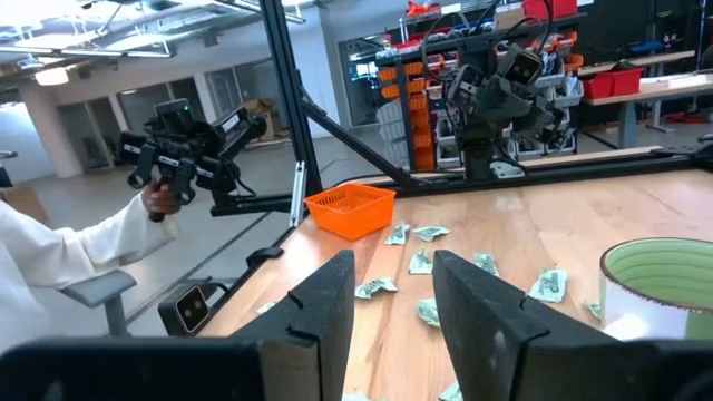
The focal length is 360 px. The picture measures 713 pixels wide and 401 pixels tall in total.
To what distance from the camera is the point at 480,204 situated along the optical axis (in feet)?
2.140

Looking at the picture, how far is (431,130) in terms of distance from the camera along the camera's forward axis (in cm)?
251.0

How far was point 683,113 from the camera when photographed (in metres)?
3.493

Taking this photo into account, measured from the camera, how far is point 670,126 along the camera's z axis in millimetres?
3497

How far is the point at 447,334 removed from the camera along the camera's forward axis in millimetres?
93

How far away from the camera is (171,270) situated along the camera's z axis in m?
2.634

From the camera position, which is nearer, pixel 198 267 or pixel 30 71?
pixel 198 267

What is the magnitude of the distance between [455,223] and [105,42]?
5693mm

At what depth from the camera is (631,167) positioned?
2.116ft

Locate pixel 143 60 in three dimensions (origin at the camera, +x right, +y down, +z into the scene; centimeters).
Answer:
(-291.7, -193.2, 481.3)

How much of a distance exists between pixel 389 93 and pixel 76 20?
395.1 centimetres

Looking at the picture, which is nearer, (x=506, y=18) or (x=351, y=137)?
(x=351, y=137)

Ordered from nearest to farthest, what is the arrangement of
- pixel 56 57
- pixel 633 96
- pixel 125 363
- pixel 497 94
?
pixel 125 363, pixel 497 94, pixel 633 96, pixel 56 57

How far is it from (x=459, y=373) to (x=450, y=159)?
215.6cm

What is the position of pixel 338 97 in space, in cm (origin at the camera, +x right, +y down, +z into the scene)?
(-28.9, -147.1, 498.1)

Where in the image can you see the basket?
[348, 208]

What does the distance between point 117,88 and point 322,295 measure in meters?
6.026

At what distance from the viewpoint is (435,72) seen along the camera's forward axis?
2.296 m
